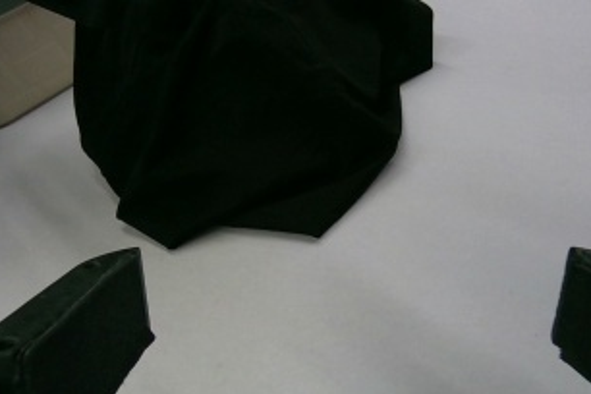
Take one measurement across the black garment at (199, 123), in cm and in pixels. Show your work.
True size ≈ 19.2 cm
Endpoints: (80, 123), (400, 123)
Size in pixels = 400 - 80 = 320 px
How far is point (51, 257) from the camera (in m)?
0.243
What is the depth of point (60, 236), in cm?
25.4
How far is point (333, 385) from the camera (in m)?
0.160
